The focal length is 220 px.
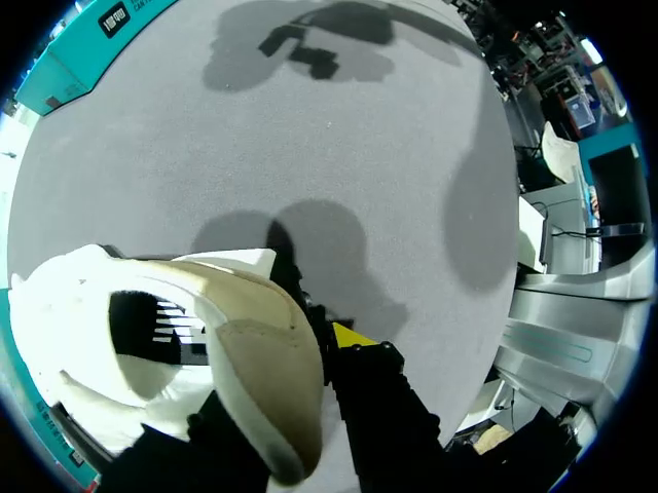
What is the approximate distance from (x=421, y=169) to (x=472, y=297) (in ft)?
0.43

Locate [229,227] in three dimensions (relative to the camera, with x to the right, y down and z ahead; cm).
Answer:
(-6.3, -1.3, 14.1)

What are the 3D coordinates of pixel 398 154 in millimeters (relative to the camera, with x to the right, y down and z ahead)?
(64, -76, 162)

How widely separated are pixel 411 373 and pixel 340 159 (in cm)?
19.2

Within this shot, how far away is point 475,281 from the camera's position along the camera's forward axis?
0.566 feet

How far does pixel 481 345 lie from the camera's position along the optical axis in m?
0.17

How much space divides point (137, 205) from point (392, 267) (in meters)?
0.21

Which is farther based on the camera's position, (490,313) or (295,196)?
(490,313)

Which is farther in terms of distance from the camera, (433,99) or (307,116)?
(433,99)

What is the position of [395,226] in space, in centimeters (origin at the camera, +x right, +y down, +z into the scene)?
(5.7, -1.5, 16.0)

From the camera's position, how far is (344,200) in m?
0.15

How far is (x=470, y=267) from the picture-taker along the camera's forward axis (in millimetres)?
172

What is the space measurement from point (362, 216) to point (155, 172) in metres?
0.17

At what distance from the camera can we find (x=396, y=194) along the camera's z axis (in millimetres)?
161

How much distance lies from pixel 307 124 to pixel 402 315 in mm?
168

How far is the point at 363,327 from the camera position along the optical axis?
6.06 inches

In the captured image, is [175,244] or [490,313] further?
[490,313]

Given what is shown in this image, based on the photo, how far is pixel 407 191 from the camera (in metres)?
0.16

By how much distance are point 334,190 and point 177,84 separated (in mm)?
193

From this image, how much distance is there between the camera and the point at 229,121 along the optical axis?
0.466 feet

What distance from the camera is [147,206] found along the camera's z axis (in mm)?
130
